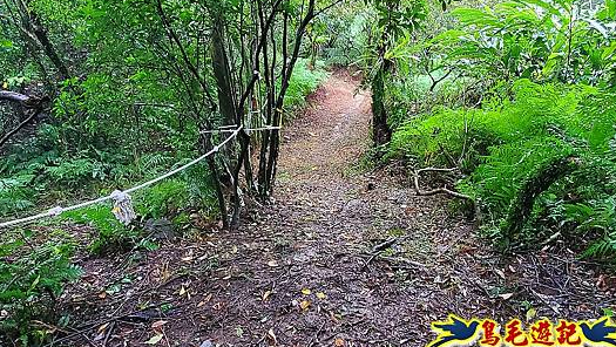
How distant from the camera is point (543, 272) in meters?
2.50

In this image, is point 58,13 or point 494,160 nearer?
point 494,160

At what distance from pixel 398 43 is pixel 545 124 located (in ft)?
10.8

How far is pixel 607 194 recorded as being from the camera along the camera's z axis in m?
2.70

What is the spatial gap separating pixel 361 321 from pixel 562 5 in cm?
304

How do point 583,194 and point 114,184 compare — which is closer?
point 583,194

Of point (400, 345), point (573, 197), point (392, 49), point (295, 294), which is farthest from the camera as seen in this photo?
point (392, 49)

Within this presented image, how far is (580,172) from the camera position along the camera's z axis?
2.66 meters

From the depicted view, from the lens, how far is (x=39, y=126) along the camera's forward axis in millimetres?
7209

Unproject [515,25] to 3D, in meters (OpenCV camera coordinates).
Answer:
(1.88, -1.34, 3.76)

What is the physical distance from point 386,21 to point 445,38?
1.46 meters

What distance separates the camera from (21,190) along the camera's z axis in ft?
19.3

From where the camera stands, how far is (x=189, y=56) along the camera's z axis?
11.0 feet

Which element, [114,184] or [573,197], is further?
[114,184]

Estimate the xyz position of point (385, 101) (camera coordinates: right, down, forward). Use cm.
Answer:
(118, -110, 629)

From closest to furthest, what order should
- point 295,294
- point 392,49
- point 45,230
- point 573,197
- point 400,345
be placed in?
point 400,345 → point 295,294 → point 573,197 → point 45,230 → point 392,49

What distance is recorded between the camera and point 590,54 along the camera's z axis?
132 inches

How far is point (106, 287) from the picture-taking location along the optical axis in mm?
2842

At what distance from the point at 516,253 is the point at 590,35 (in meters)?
2.00

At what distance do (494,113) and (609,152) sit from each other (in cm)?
124

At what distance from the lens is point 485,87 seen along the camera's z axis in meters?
5.23

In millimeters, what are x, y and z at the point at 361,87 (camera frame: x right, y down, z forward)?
(896, -1428, 6855)

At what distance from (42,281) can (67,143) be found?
18.8ft
